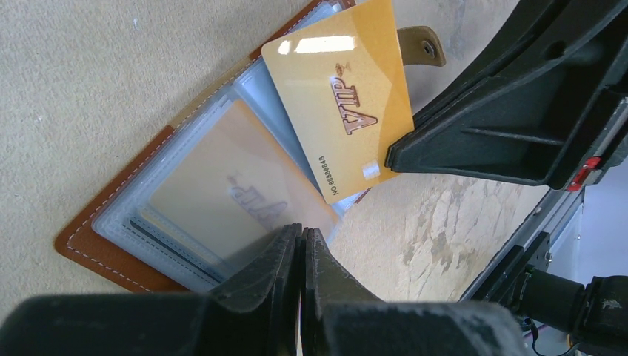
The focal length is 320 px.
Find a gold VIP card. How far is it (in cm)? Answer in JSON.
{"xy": [334, 64], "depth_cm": 12.9}
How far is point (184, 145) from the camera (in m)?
0.12
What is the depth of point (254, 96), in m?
0.13
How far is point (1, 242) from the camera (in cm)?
10.2
